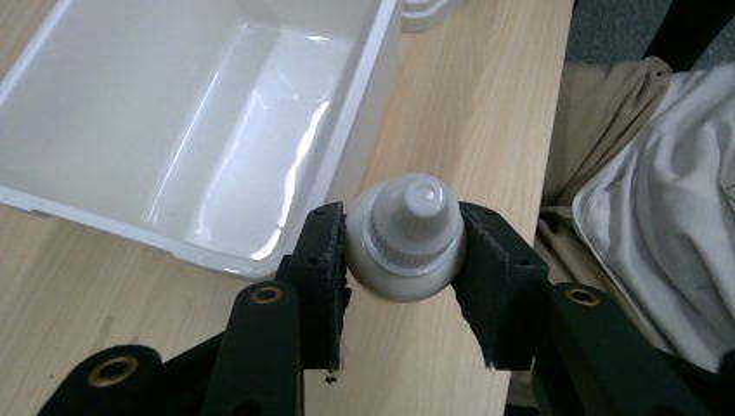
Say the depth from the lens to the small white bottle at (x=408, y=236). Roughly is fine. 0.08 m.
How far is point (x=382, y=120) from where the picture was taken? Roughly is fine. 0.32 m.
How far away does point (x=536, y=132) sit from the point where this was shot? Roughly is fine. 0.31 m.
